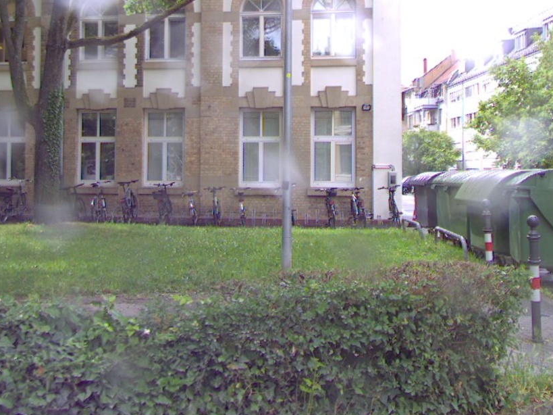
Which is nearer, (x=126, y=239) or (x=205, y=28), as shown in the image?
(x=126, y=239)

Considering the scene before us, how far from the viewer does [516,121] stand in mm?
31714

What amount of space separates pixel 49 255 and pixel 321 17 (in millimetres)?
13514

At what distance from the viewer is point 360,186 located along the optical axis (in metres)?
17.7

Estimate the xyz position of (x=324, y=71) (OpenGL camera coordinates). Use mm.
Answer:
(1374, 3814, -19473)

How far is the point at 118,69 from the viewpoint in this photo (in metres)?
19.5

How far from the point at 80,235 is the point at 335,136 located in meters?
10.5

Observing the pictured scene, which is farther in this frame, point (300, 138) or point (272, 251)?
point (300, 138)

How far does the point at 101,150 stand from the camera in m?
23.4

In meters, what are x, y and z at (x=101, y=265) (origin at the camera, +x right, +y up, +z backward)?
(-2.22, -0.71, -8.33)

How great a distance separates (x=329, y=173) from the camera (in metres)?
19.8

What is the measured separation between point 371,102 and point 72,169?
910 cm

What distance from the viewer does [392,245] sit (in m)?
11.0

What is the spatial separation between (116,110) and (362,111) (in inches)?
286

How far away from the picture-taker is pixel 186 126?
1955 cm

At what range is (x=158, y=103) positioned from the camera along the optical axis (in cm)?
1949

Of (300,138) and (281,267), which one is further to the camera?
(300,138)

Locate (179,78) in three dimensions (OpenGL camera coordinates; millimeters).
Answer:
(-2912, 3703, -19545)

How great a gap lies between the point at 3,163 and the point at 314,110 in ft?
32.1

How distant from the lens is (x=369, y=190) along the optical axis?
768 inches

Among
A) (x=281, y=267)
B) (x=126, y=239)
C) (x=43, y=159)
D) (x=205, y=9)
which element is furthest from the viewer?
(x=205, y=9)

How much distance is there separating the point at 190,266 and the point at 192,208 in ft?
35.0

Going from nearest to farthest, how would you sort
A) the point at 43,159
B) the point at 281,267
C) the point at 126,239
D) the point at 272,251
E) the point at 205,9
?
the point at 281,267, the point at 272,251, the point at 126,239, the point at 43,159, the point at 205,9
